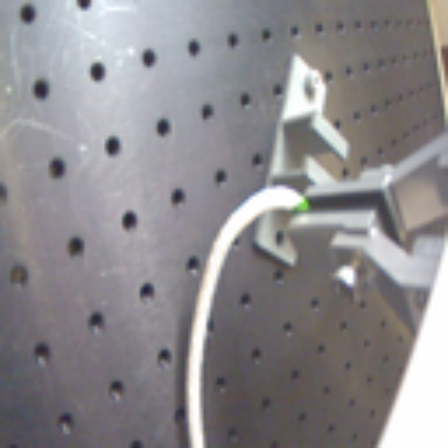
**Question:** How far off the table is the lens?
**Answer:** It's 0.146 m up.

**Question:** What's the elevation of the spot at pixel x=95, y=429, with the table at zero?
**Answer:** It's 0.000 m up.

